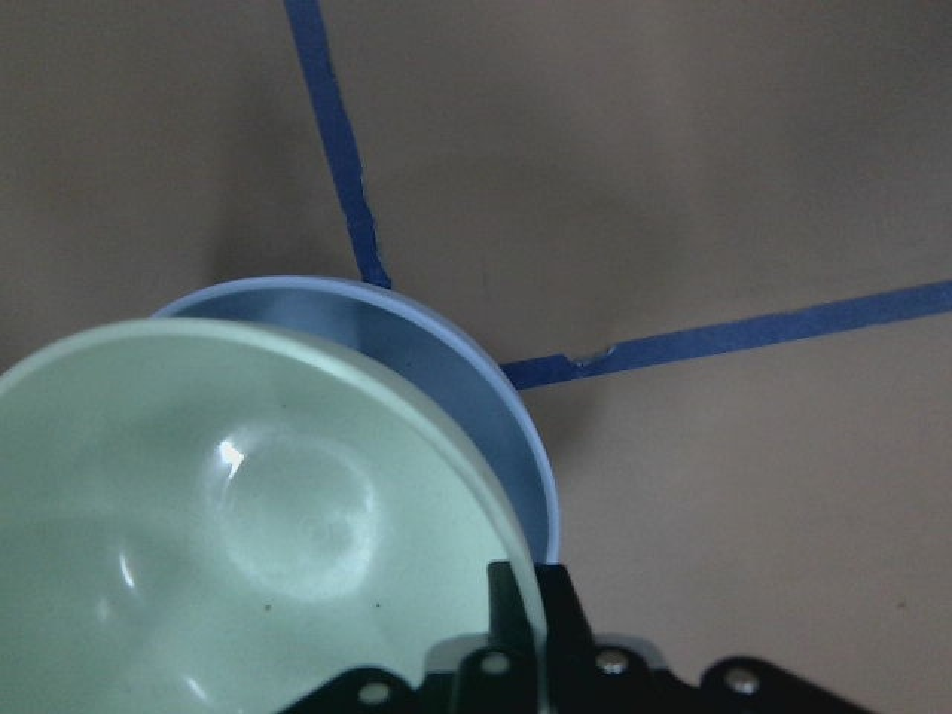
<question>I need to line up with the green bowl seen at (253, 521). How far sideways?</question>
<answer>From here, 7.8 cm to the left.</answer>
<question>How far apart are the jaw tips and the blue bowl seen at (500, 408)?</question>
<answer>Around 6.9 cm, I'd say.</answer>
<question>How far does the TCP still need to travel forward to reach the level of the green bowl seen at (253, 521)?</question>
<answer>4.3 cm from the fingertips.</answer>
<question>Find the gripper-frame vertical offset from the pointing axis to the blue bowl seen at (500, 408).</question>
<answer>Move 3.5 cm up.</answer>
